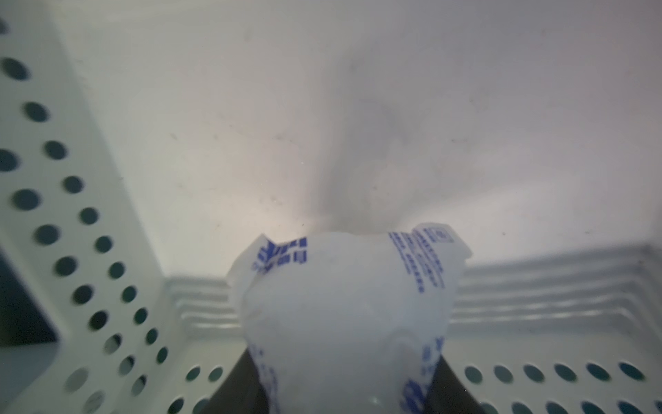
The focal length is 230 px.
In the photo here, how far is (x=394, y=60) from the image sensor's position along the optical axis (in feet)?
0.304

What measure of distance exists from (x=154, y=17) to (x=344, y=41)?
0.076 meters

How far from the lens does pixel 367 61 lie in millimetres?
93

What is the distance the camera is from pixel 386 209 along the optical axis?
11.5cm

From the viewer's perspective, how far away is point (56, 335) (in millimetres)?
98

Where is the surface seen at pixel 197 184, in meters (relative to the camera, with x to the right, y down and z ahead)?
(-0.067, -0.007, 0.117)

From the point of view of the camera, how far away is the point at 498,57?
90 mm

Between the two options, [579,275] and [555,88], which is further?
[579,275]

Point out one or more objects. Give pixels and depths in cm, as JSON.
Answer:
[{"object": "white perforated basket", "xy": [72, 214], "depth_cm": 10.3}]

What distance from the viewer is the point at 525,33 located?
0.283 ft

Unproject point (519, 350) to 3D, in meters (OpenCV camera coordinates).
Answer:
(0.102, 0.076, 0.124)

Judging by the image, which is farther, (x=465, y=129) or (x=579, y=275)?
(x=579, y=275)

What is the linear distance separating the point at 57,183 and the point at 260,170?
0.084 m

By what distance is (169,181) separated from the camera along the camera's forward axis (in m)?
0.117

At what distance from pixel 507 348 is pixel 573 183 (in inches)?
3.39

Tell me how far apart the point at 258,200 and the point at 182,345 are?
0.367 ft

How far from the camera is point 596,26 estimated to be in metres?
0.084
